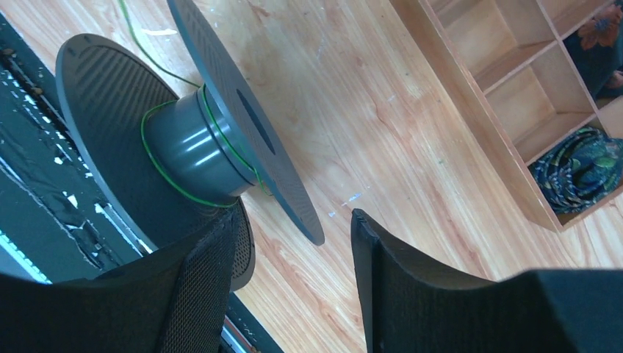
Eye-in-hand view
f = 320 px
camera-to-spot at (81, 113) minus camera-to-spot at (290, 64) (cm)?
-17.9 cm.
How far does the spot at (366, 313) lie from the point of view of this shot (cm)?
11.0 cm.
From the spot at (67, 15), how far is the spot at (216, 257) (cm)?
33.2 cm.
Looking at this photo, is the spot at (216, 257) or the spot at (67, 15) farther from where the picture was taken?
The spot at (67, 15).
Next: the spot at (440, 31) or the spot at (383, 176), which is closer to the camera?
The spot at (440, 31).
